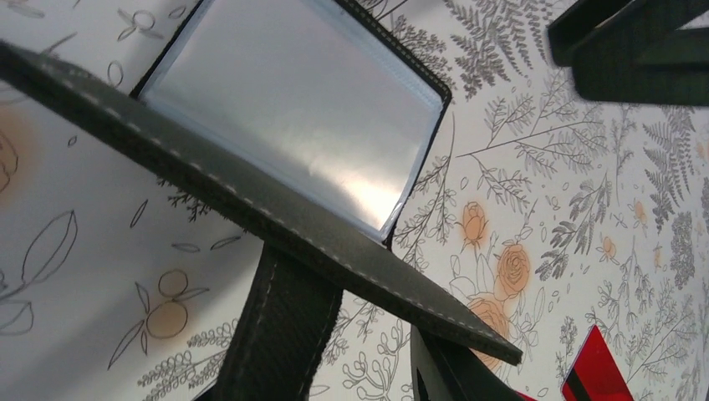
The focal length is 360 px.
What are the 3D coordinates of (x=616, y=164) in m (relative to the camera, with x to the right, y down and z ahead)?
(0.192, -0.025, 0.264)

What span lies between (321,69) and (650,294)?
0.306m

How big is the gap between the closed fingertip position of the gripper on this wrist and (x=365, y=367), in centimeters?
5.8

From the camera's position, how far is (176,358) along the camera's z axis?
11.0 cm

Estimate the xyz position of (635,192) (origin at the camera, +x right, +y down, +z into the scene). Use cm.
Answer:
(21.6, -0.5, 27.6)

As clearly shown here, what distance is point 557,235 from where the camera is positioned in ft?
0.715

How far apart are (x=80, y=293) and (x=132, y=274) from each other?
0.043 ft

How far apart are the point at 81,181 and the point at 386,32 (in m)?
0.127

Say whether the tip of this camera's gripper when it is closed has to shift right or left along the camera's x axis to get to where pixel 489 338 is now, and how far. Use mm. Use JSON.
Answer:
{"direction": "right", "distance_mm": 27}

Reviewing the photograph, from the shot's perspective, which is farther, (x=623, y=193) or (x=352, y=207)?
(x=623, y=193)

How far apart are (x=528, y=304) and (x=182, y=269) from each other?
0.581 feet

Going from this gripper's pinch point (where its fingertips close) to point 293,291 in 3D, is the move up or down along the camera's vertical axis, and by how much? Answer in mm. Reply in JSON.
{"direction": "up", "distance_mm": 19}

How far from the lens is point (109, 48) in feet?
0.351

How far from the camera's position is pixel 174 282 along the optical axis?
0.111 meters

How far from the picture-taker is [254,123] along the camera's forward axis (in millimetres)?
119

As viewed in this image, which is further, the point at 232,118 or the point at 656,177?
the point at 656,177

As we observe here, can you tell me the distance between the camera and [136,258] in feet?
0.350

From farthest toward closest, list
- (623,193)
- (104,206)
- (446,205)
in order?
(623,193), (446,205), (104,206)

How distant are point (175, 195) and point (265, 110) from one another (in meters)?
0.039

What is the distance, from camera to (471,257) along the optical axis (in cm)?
17.9

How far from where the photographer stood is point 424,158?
166mm

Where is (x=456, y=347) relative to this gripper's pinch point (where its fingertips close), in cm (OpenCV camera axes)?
(1.8, -0.5, -2.5)

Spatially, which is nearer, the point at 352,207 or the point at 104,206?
the point at 104,206

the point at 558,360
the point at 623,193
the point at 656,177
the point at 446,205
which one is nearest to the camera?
the point at 446,205

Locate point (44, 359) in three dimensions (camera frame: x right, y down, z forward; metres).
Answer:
(-0.082, 0.042, 0.094)

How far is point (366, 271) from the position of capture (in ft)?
0.215

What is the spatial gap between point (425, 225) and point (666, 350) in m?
0.268
